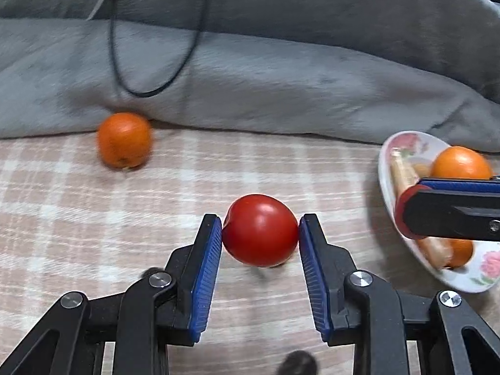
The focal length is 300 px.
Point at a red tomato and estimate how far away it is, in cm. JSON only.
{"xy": [260, 230], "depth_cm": 11.4}
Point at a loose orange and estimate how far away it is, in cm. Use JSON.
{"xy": [123, 140], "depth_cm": 18.7}
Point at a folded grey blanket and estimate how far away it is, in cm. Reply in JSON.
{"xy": [218, 75], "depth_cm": 22.2}
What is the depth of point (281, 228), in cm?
11.6
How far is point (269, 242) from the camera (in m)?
0.114
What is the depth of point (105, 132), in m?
0.185
